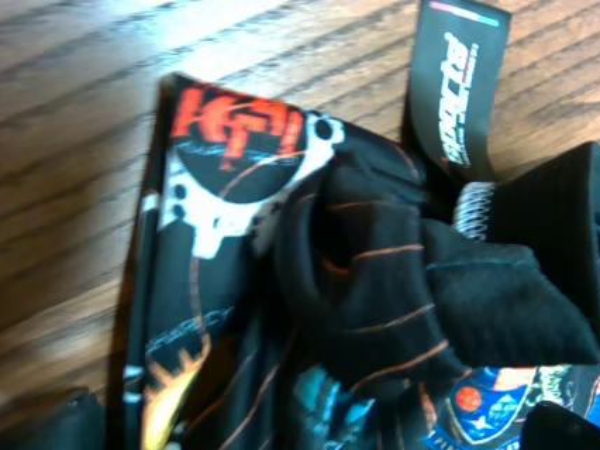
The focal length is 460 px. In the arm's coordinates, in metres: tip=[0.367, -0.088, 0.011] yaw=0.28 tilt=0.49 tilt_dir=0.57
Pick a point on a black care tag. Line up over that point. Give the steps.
Black care tag: pixel (462, 27)
Going straight down, the gripper lands at: (310, 417)
Gap right in the image ≈ 0.052 m
Gap up in the image ≈ 0.081 m
Image right, in the arm's axes = (cos(yaw), sin(yaw)) = (cos(0.28), sin(0.28)) = (0.961, 0.276)
Image up, in the arm's axes = (-sin(yaw), cos(yaw)) = (-0.276, 0.961)
Move = gap right × image right + gap up × image up = 0.052 × (0.961, 0.276) + 0.081 × (-0.276, 0.961) = (0.028, 0.092) m
Target = tip + move = (0.367, -0.088) + (0.028, 0.092) = (0.395, 0.004) m
Length of the move = √(0.028² + 0.092²) = 0.096 m
Lined up before moving (within 0.02 m)? 0.096 ≥ 0.02, so no
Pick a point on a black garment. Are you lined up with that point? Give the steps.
Black garment: pixel (362, 329)
Going straight down, the gripper lands at: (310, 417)
Gap right in the image ≈ 0.007 m
Gap up in the image ≈ 0.023 m
Image right, in the arm's axes = (cos(yaw), sin(yaw)) = (cos(0.28), sin(0.28)) = (0.961, 0.276)
Image up, in the arm's axes = (-sin(yaw), cos(yaw)) = (-0.276, 0.961)
Move = gap right × image right + gap up × image up = 0.007 × (0.961, 0.276) + 0.023 × (-0.276, 0.961) = (0.000, 0.024) m
Target = tip + move = (0.367, -0.088) + (0.000, 0.024) = (0.367, -0.064) m
Length of the move = √(0.000² + 0.024²) = 0.024 m
Lined up (within 0.02 m)? 0.024 ≥ 0.02, so no
